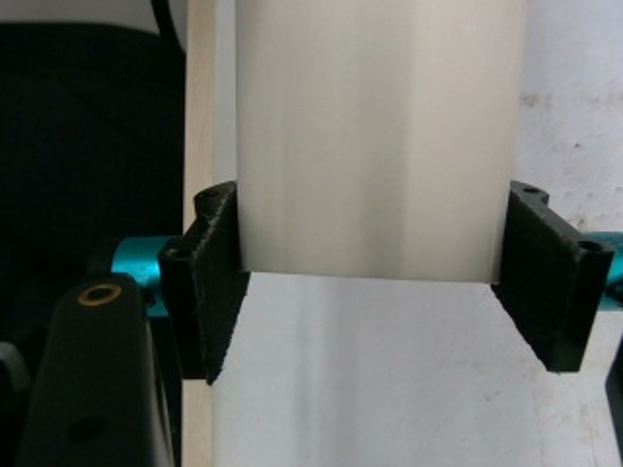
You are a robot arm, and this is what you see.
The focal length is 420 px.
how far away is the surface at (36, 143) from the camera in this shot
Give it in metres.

0.338

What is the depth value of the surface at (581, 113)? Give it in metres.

0.207

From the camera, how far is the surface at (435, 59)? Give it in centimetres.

6.5

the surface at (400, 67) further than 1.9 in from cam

yes

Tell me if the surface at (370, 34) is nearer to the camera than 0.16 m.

yes

